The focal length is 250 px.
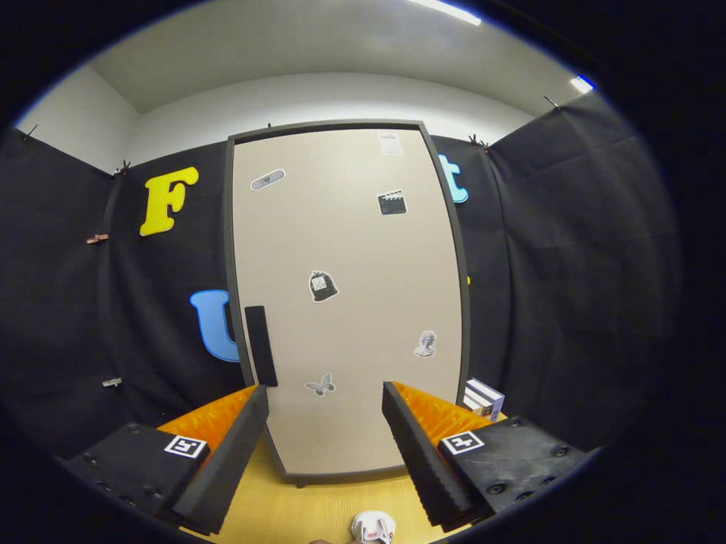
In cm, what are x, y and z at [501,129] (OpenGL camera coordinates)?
(96.4, 107.4, -117.5)

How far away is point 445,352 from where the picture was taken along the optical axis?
0.366m

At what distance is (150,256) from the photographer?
71.7 cm

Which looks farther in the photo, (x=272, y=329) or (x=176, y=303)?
(x=176, y=303)

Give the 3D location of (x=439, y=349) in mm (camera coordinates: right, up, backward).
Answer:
(124, -138, -364)

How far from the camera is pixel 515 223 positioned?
3.142 ft

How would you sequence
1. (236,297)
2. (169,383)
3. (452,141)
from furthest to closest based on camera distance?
(452,141) > (169,383) > (236,297)

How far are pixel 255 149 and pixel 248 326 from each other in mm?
321

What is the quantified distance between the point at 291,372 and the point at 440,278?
0.902 ft

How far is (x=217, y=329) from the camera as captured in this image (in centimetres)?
74.8

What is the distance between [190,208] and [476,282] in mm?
1205

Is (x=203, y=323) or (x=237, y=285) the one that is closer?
(x=237, y=285)

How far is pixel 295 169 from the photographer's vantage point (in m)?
0.340

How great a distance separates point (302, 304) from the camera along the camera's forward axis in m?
0.333

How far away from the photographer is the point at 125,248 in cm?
67.9

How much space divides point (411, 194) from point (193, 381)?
1027 millimetres

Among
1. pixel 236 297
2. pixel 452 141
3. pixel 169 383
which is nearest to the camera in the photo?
pixel 236 297

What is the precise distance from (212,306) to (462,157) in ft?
4.220

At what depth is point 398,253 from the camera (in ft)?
1.177

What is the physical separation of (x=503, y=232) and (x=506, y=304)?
0.370 metres

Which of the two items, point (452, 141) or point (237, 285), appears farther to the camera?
point (452, 141)

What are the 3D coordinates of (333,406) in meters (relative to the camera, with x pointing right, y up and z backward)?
(-0.039, -0.242, -0.333)

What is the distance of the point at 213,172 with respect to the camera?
0.796 metres
